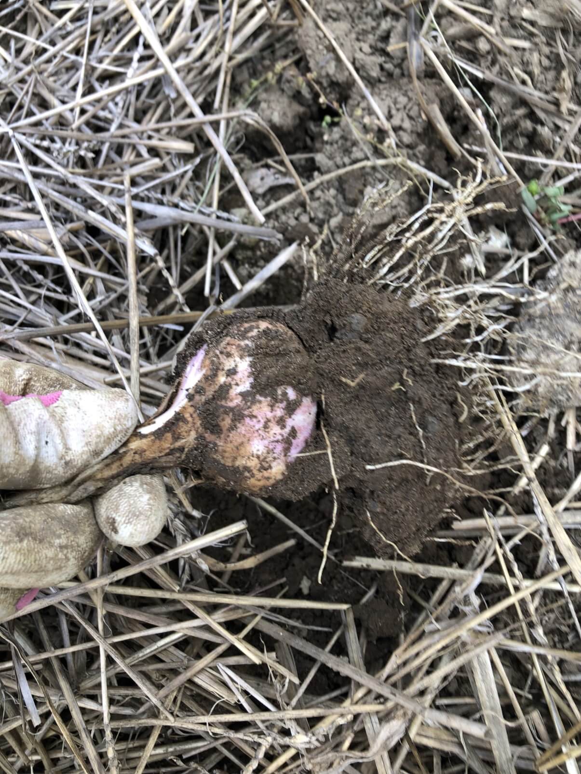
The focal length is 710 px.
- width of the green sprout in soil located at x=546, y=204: 0.013m
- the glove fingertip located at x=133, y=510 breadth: 0.022m
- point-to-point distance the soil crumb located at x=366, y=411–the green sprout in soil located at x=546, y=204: 0.095m
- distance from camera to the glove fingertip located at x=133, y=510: 0.198m
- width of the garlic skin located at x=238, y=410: 0.051m
